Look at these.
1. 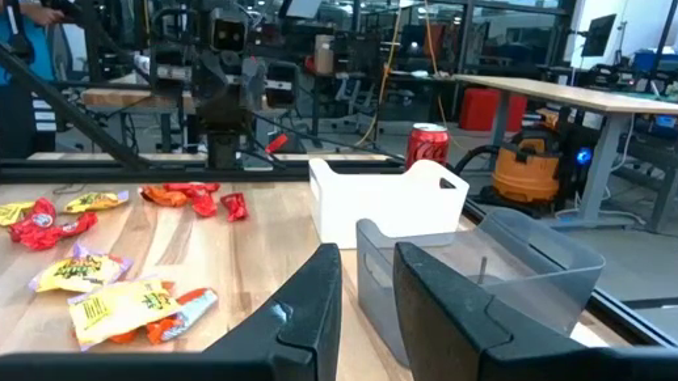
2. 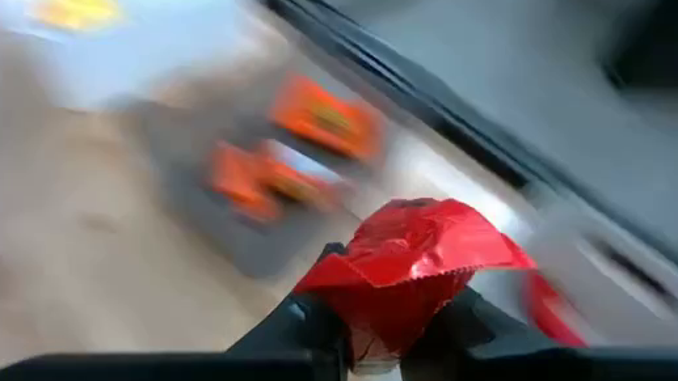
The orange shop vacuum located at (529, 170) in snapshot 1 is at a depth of 295 cm.
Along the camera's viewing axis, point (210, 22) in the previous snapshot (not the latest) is 54 cm out.
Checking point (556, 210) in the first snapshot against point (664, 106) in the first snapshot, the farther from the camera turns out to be point (556, 210) in the first snapshot.
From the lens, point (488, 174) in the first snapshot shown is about 353 cm away.
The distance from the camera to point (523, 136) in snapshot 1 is 309 cm.
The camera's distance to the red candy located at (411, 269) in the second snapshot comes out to 7 cm.
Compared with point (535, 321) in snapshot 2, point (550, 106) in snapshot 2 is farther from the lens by 155 cm.
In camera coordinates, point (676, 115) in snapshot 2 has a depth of 194 cm.
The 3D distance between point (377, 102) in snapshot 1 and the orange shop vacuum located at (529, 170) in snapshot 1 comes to 166 cm.
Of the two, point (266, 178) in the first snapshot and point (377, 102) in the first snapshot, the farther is point (377, 102) in the first snapshot.
